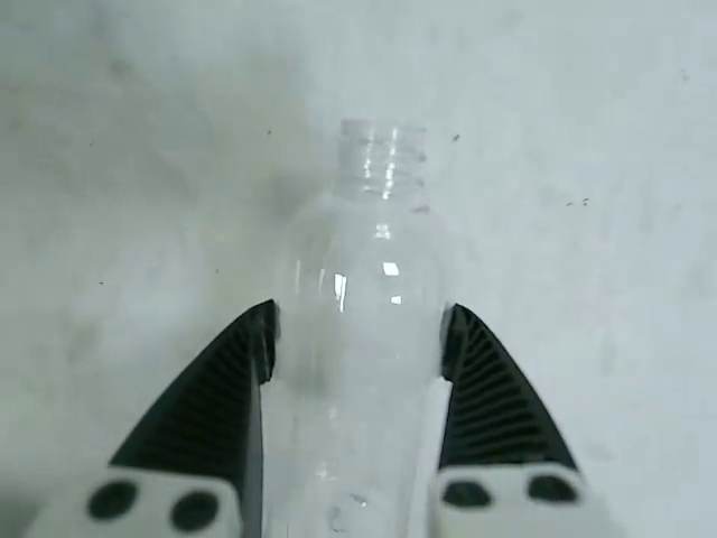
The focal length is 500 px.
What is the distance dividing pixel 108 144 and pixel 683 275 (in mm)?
194

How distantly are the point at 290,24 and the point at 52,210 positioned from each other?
93mm

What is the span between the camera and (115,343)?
0.567ft

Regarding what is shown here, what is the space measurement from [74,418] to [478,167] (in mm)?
165

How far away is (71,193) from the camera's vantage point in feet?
0.516

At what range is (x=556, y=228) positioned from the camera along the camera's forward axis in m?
0.169

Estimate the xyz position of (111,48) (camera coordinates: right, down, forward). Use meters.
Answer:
(-0.074, -0.063, 0.146)

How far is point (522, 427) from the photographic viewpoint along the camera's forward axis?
9.2 centimetres

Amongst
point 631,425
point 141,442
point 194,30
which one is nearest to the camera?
point 141,442

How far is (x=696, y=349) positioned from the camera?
18.5cm

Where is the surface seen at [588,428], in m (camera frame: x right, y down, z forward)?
(0.084, 0.061, 0.193)

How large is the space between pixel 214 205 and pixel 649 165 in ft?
0.461

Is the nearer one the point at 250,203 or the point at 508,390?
the point at 508,390

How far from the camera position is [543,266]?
17.3 cm

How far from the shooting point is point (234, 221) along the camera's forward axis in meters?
0.162

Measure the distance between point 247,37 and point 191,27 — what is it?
0.63 inches

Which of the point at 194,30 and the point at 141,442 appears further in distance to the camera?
the point at 194,30

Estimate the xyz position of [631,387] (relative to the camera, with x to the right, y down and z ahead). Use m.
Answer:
(0.098, 0.044, 0.189)

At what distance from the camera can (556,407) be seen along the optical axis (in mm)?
190

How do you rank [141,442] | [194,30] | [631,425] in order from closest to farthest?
[141,442]
[194,30]
[631,425]

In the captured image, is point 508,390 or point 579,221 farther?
point 579,221

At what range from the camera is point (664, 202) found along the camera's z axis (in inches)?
6.62

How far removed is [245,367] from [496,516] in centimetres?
6.2
